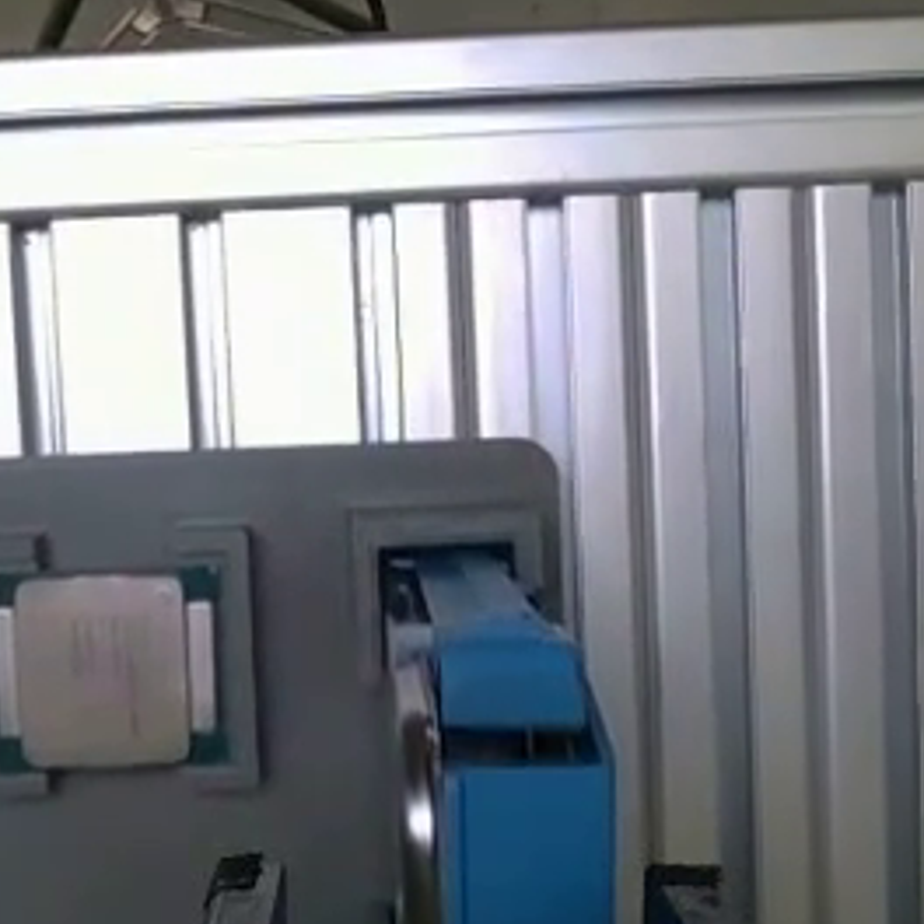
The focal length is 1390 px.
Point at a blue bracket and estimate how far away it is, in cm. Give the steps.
Position in the image: (523, 733)
Edges: (447, 771), (611, 756)
Size in pixels = sqrt((611 - 447)^2 + (771 - 756)^2) = 165 px
Real size: about 2.0 cm
Depth = focal length * real size / size in pixels = 1390 * 2.0 / 165 = 16.8 cm
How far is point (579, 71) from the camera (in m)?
0.319
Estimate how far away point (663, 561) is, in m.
0.323
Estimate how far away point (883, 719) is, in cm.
32.5
